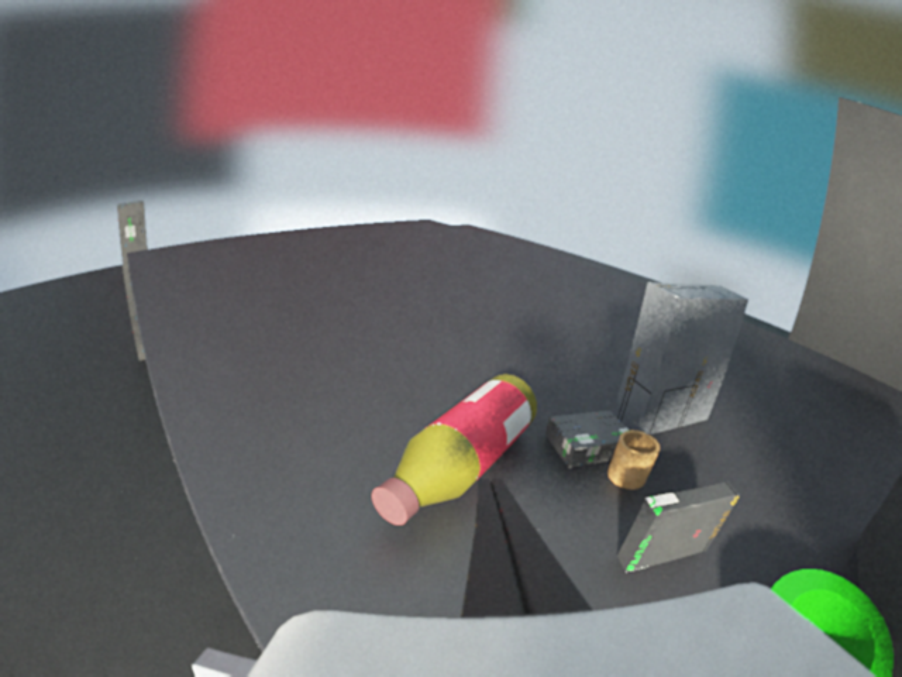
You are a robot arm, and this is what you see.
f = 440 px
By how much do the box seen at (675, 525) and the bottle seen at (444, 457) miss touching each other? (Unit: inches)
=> 5
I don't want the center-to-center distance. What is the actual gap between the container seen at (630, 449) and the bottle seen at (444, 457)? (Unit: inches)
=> 3
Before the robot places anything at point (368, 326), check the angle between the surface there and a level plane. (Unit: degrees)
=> 0
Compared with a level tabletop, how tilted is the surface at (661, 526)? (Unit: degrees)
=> 90
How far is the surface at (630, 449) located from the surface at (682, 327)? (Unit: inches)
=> 5
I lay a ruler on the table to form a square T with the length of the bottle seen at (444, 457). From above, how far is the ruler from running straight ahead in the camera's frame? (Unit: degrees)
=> 56
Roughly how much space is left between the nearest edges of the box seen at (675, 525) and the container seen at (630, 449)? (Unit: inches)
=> 3
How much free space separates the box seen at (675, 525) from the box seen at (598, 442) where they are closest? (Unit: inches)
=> 4
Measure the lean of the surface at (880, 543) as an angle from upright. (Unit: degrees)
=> 0
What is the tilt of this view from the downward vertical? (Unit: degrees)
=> 66
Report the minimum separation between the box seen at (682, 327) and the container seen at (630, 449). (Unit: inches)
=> 2
